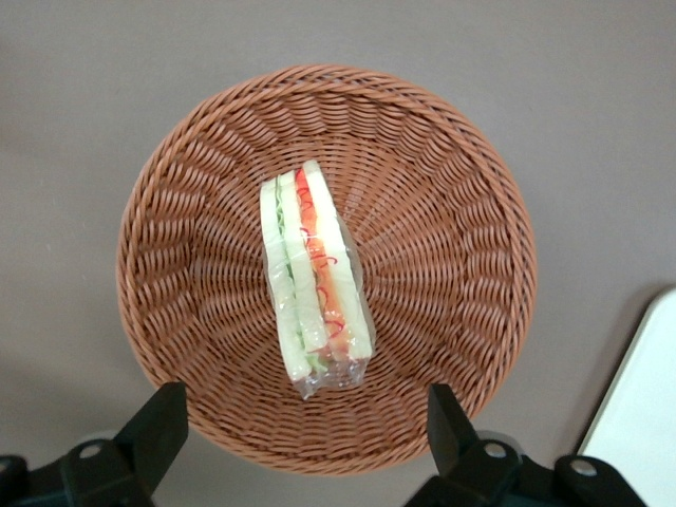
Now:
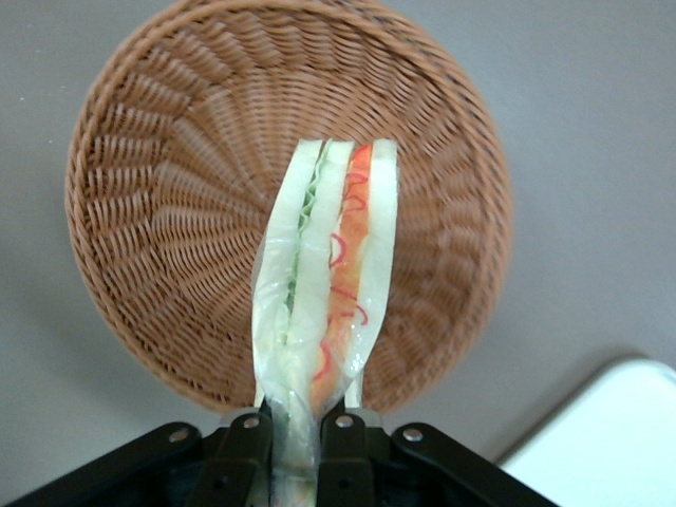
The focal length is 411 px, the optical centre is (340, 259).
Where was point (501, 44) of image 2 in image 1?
[454, 67]
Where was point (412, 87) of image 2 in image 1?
[400, 124]
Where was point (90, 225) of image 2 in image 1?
[151, 338]
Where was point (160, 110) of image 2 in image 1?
[183, 215]
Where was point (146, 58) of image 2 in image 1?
[166, 175]
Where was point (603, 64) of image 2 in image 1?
[543, 57]
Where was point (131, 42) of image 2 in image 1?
[151, 166]
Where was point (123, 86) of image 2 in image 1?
[151, 205]
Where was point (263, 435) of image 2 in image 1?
on the gripper
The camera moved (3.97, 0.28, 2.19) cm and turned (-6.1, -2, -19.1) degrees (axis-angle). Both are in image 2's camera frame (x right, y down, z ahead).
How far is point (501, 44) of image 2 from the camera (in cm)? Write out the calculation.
Match in image 1: (454, 67)
Lens distortion: small
Corrected for the turn = (454, 67) rotated by (6.1, 2, 19.1) degrees = (544, 63)
Disparity in x = 544 − 501 = 43 px
Pixels from centre = 544 − 340 = 204 px
Depth = (focal length × move right − pixels from centre × move ahead) ÷ disparity = (411 × 3.97 − 204 × 2.19) ÷ 43 = (1631.67 − 446.76) ÷ 43 = 1184.91 ÷ 43 = 27.6 cm
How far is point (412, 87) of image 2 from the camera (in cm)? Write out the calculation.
Match in image 1: (400, 124)
Lens distortion: small
Corrected for the turn = (400, 124) rotated by (6.1, 2, 19.1) degrees = (467, 104)
Disparity in x = 467 − 412 = 55 px
Pixels from centre = 467 − 340 = 127 px
Depth = (focal length × move right − pixels from centre × move ahead) ÷ disparity = (411 × 3.97 − 127 × 2.19) ÷ 55 = (1631.67 − 278.13) ÷ 55 = 1353.54 ÷ 55 = 24.6 cm
